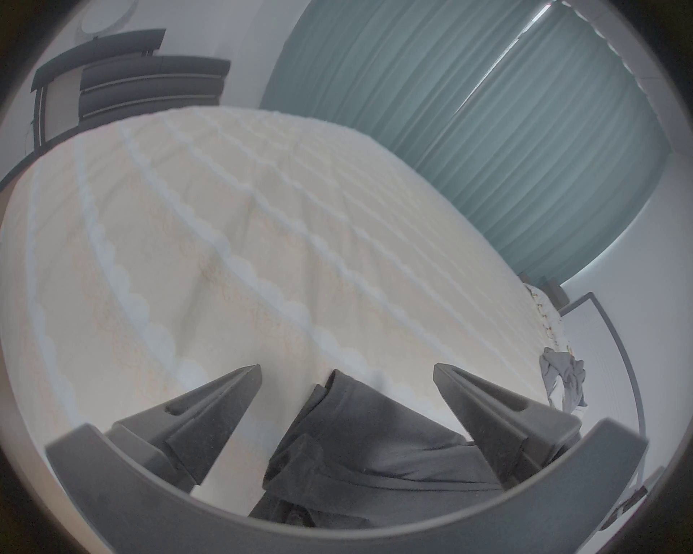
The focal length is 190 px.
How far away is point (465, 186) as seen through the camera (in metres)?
1.18

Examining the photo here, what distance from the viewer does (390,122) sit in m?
1.16

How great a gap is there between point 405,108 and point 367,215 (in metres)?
1.45

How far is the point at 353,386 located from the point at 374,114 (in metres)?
1.72

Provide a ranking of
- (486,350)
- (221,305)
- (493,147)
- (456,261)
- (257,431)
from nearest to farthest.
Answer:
(257,431) < (221,305) < (486,350) < (456,261) < (493,147)

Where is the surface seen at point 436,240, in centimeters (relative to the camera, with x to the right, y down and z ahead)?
(20.9, -8.5, 39.7)

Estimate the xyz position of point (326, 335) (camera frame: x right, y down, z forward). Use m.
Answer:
(-0.014, 0.045, 0.141)

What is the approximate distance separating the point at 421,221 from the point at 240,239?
1.297ft

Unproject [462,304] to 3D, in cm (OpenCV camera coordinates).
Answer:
(20.1, 4.7, 28.7)

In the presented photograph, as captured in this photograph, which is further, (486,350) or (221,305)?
(486,350)

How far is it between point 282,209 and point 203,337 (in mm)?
153

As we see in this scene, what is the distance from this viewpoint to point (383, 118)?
1165 millimetres

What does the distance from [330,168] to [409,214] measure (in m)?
0.20

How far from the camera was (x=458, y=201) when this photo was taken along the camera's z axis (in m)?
1.26

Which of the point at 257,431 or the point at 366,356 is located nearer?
the point at 257,431

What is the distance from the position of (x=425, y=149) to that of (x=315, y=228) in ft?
4.80

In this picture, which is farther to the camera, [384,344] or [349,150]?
[349,150]

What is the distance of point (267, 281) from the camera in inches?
5.51

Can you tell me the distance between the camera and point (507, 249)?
1.26 meters

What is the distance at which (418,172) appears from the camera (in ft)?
4.24

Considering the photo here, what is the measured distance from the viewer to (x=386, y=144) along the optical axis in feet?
4.16

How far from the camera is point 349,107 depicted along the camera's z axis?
1.20m

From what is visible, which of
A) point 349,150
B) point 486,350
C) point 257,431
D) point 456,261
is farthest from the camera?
point 349,150
